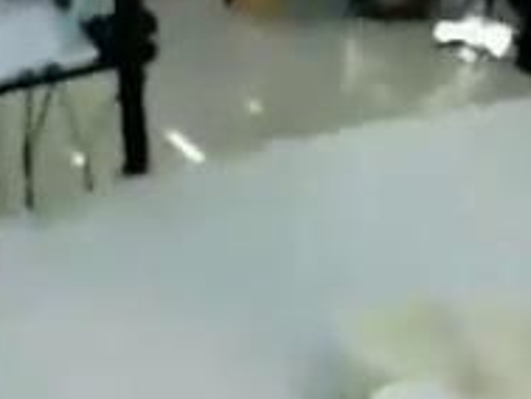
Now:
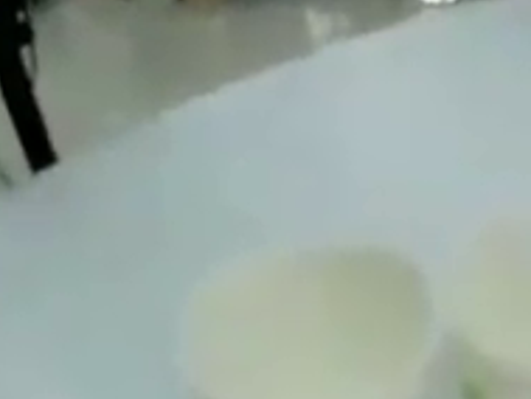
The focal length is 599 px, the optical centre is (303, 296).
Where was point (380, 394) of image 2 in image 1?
[433, 377]
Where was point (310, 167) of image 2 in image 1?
[368, 227]
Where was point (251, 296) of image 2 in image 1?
[367, 317]
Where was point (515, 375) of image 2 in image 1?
[495, 383]
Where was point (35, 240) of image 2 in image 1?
[154, 233]
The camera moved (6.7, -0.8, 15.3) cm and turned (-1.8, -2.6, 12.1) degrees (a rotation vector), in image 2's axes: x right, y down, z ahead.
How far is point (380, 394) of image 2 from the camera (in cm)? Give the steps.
In image 1: (433, 377)
Lens distortion: small
Without the rotation = (433, 377) rotated by (1.8, 2.6, -12.1) degrees = (473, 327)
Shift in x = 473 - 380 = 93 px
Pixels from centre = 473 - 303 = 170 px
Depth = (focal length * move right - pixels from centre * move ahead) / shift = (599 * 6.7 - 170 * 15.3) / 93 = (4013.3 - 2601) / 93 = 1412.3 / 93 = 15.2 cm
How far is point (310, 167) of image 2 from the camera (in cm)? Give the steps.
In image 1: (368, 227)
Lens distortion: small
Without the rotation = (368, 227) rotated by (1.8, 2.6, -12.1) degrees = (378, 192)
Shift in x = 378 - 310 = 68 px
Pixels from centre = 378 - 303 = 75 px
Depth = (focal length * move right - pixels from centre * move ahead) / shift = (599 * 6.7 - 75 * 15.3) / 68 = (4013.3 - 1147.5) / 68 = 2865.8 / 68 = 42.1 cm
